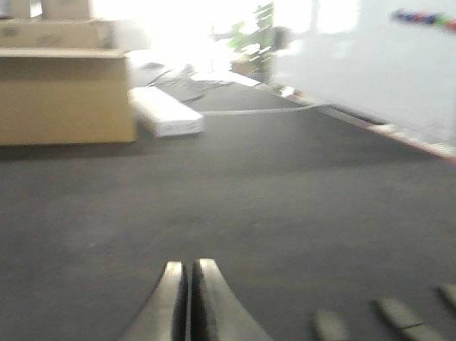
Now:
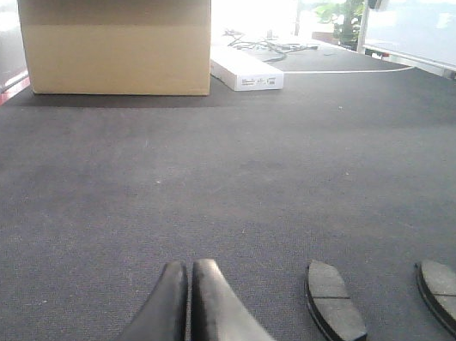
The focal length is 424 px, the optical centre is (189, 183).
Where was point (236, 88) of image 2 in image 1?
[159, 134]
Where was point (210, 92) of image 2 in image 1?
[135, 138]
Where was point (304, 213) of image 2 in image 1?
[222, 267]
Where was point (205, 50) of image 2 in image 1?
[126, 103]
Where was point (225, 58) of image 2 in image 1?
[147, 101]
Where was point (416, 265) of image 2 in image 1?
[311, 310]
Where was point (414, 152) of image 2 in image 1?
[312, 198]
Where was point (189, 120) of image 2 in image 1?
[117, 172]
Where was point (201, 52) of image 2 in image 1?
[125, 104]
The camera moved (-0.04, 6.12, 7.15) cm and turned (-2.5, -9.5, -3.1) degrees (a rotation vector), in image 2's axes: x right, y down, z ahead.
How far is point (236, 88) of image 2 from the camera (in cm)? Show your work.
In image 1: (159, 134)
Lens distortion: small
Corrected for the turn = (159, 134) rotated by (2.5, 9.5, 3.1) degrees = (233, 115)
Shift in y = 115 − 88 = 27 px
Pixels from centre = 115 − 183 = -68 px
Depth = (focal length × move down − pixels from centre × move ahead) / shift = (424 × 6.12 − (-68) × 7.15) / 27 = (2594.88 − (-486.2)) / 27 = 3081.08 / 27 = 114.1 cm
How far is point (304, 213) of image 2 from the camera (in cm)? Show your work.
In image 1: (222, 267)
Lens distortion: small
Corrected for the turn = (222, 267) rotated by (2.5, 9.5, 3.1) degrees = (290, 253)
Shift in y = 253 − 213 = 40 px
Pixels from centre = 253 − 183 = 70 px
Depth = (focal length × move down − pixels from centre × move ahead) / shift = (424 × 6.12 − 70 × 7.15) / 40 = (2594.88 − 500.5) / 40 = 2094.38 / 40 = 52.4 cm
